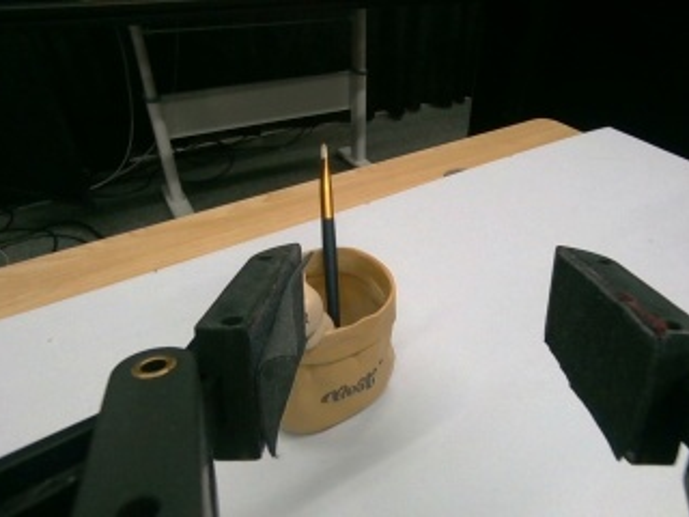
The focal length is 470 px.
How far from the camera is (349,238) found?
16.45 inches

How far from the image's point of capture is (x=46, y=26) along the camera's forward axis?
91.1cm

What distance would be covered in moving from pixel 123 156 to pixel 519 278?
1.900 m

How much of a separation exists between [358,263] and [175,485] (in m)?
0.228

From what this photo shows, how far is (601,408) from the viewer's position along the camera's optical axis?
3.13 inches

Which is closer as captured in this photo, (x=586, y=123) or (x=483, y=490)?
(x=483, y=490)

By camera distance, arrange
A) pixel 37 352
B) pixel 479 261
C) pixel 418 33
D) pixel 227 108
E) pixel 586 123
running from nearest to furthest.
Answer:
1. pixel 37 352
2. pixel 479 261
3. pixel 586 123
4. pixel 227 108
5. pixel 418 33

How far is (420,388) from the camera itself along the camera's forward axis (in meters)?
0.291

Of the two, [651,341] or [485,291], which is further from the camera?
[485,291]

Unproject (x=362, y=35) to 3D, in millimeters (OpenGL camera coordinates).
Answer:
(66, 783, -1637)

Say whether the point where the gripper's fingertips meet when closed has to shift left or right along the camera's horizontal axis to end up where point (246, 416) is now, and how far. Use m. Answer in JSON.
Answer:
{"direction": "left", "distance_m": 0.034}

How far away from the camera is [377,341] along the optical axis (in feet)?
0.808

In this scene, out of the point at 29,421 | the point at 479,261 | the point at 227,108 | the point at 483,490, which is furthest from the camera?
the point at 227,108

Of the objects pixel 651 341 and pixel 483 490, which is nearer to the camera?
pixel 651 341

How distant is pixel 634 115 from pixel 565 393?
3.205 feet

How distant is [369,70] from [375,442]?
2.171m

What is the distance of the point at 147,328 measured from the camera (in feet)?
1.103

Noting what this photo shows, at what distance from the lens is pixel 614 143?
572mm

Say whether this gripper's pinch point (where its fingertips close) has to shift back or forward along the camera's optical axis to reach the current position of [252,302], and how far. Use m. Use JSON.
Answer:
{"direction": "back", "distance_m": 0.034}

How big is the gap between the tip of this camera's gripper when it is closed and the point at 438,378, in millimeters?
202

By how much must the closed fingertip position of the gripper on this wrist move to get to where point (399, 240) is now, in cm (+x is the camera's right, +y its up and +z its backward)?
(3.1, 2.4, -30.3)

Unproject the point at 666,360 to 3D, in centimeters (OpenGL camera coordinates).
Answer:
(4.8, -1.5, -6.5)

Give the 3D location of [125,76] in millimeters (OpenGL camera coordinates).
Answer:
(-796, 667, -1770)

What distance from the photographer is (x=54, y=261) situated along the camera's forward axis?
428 mm

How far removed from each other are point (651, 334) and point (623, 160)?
0.564 m

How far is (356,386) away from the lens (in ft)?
0.830

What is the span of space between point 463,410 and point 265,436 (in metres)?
0.226
